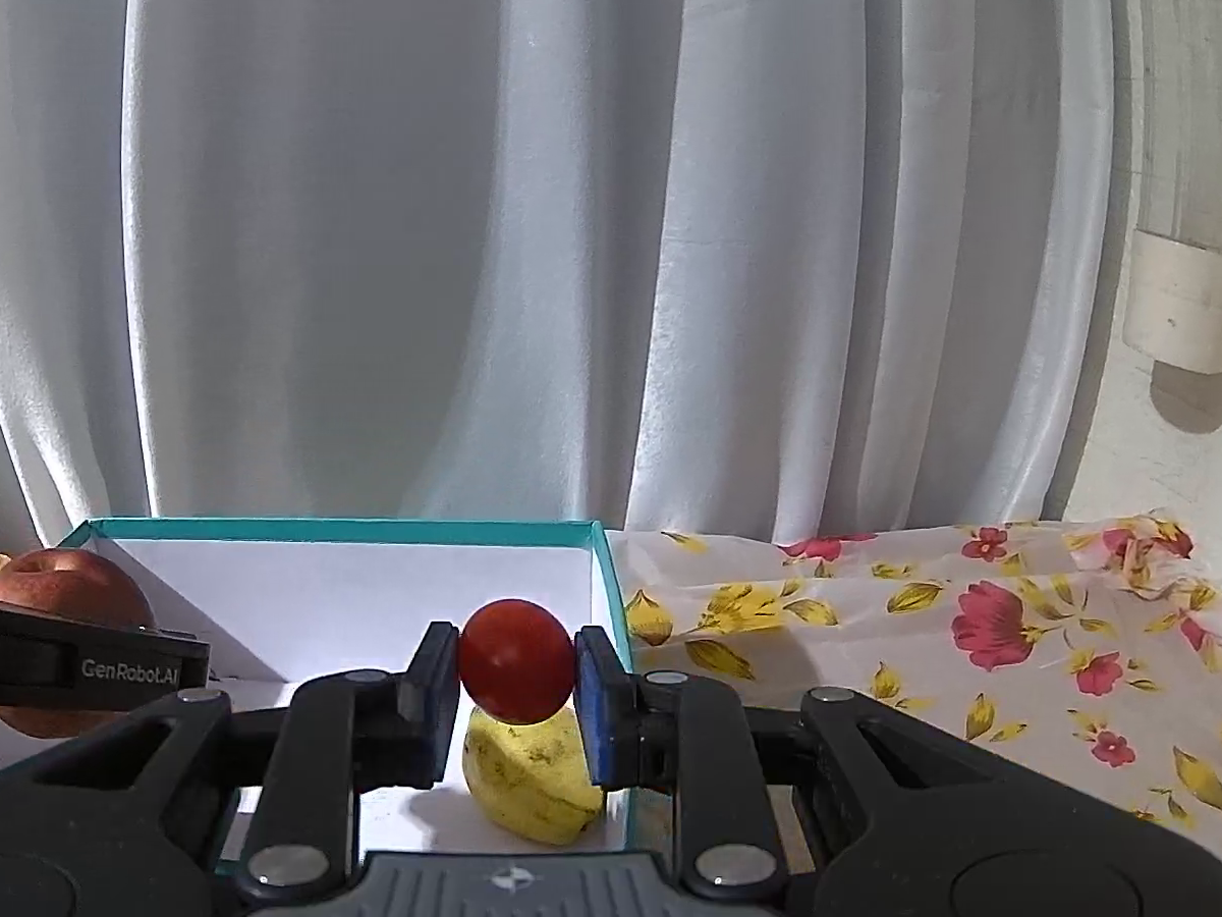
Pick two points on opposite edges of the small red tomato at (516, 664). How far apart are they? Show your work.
True span ≈ 2.2 cm
Edge pixels: (516, 599), (516, 723)
Apparent span = 723 - 599 = 124 px
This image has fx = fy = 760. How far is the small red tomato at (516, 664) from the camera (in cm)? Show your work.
Distance = focal length * true span / apparent span = 760 * 2.2 / 124 = 13.5 cm
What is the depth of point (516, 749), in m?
0.303
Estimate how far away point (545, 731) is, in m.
0.309
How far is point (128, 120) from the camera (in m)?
0.366
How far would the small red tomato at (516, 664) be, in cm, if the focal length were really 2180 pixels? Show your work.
Distance = focal length * true span / apparent span = 2180 * 2.2 / 124 = 38.7 cm
